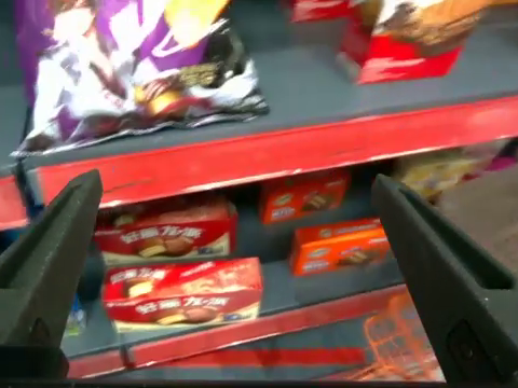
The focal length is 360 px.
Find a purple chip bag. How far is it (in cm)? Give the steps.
Pixel: (121, 84)
Edges: (25, 78), (256, 78)
Apparent span = 256 - 25 = 231 px
True span ≈ 17.4 cm
Depth = focal length × true span / apparent span = 360 × 17.4 / 231 = 27.1 cm
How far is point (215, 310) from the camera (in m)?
0.60
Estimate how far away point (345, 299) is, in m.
0.72
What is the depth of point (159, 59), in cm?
25.4
